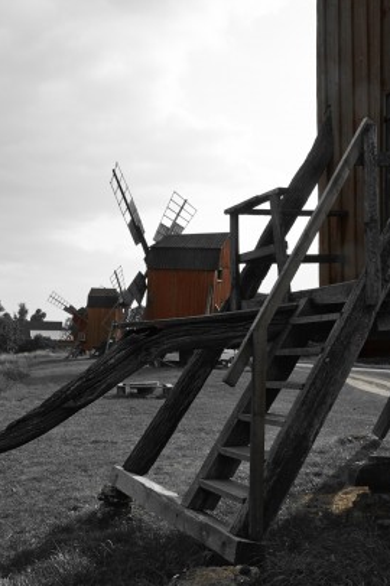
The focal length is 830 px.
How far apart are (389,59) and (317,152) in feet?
4.53

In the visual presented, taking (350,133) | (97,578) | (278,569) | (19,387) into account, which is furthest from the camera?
(19,387)

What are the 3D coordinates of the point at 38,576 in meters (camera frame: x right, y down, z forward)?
(-1.17, 2.11, 6.00)

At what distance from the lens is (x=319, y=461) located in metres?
10.9

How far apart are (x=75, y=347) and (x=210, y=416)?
186 feet

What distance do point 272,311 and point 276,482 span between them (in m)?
1.23

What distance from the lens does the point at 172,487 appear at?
9.80m

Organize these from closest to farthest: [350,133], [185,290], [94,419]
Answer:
[350,133] < [94,419] < [185,290]

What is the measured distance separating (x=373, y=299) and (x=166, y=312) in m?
35.3

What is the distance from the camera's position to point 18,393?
28.1 metres

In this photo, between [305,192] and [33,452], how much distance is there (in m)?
6.89

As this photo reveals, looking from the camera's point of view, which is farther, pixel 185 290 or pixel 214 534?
pixel 185 290

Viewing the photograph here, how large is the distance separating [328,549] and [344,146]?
5.32 metres

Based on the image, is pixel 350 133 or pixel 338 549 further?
pixel 350 133

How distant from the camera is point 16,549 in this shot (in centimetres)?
707

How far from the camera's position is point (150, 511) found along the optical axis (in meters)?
7.70

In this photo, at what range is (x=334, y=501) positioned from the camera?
26.3 feet

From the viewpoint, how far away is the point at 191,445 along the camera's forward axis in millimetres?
13971

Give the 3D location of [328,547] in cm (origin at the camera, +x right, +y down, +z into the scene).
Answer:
(93, 176, 558)

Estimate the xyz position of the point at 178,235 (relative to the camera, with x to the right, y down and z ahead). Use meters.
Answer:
(-0.88, -3.00, 44.40)

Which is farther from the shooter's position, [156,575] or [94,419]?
[94,419]

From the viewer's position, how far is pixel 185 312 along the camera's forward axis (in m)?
40.8

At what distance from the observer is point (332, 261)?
9.41 metres
